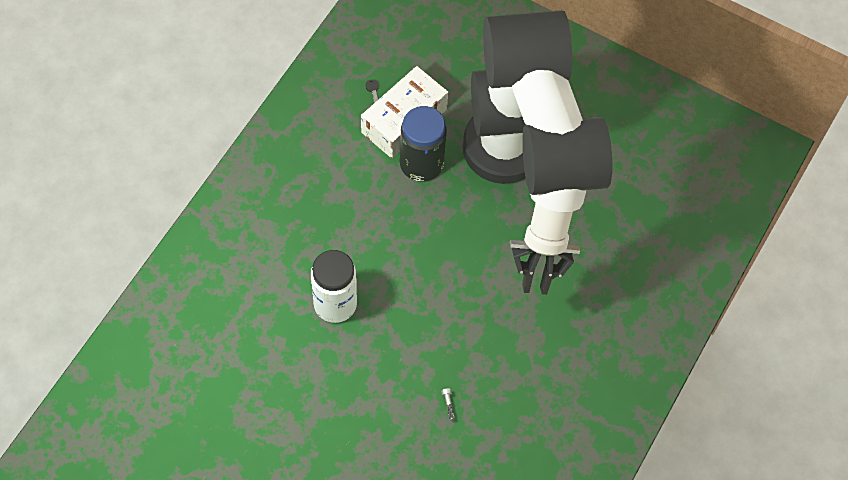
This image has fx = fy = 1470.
> Determine the distance from the surface at (522, 72) to the box @ (397, 106). Measure in feet. Leave out the unit.
1.3
> Estimate depth: the surface at (457, 203). Measure in feet. Leave out the unit.
7.8
> Nearer to camera: the surface at (832, 458), or the jar @ (422, 143)?
jar @ (422, 143)
> How far away from the viewer does the box @ (397, 106) sit? Measure in feet. Leave out the unit.
7.8
> What is the distance between the camera and the surface at (0, 151)? Measure in feet. Leave out the unit.
11.0
> What is the distance between the camera and the surface at (408, 130)? Measure in feet. Leave out the unit.
7.5
